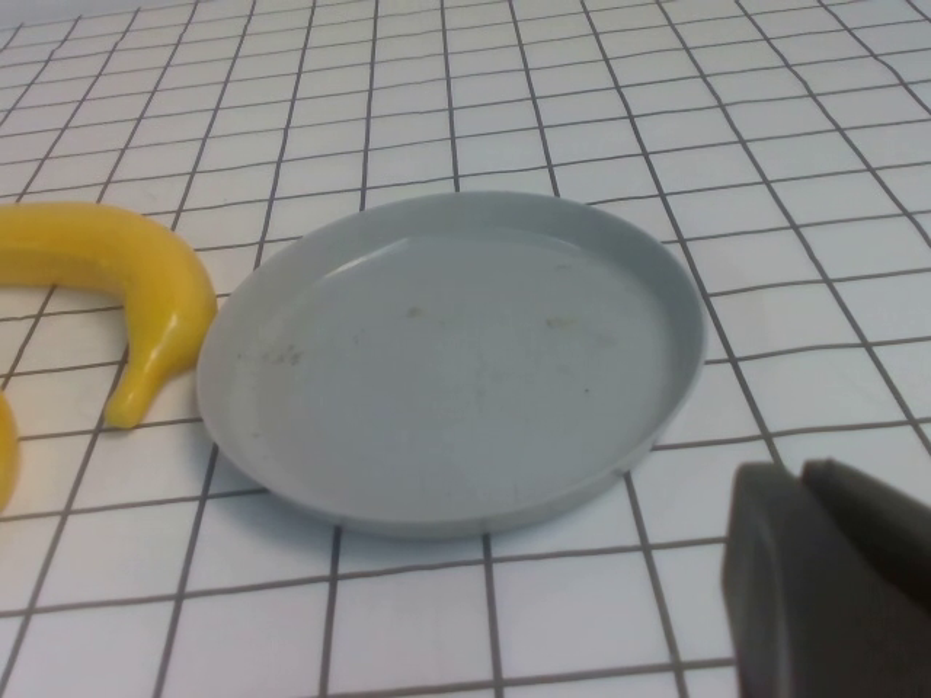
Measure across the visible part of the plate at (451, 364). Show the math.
True size ≈ 18.4 cm
Edges: (198, 396), (703, 333)
Size in the image = √((703 - 198)² + (396 - 333)²) = 509 px
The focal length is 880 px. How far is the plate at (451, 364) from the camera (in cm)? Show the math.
Distance from the camera = focal length × true size / size in the image = 880 × 18.4 / 509 = 31.8 cm
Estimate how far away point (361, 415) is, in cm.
32.7
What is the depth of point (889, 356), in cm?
32.0
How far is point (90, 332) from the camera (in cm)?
38.7
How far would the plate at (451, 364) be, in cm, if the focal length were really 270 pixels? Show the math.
Distance from the camera = focal length × true size / size in the image = 270 × 18.4 / 509 = 9.8 cm
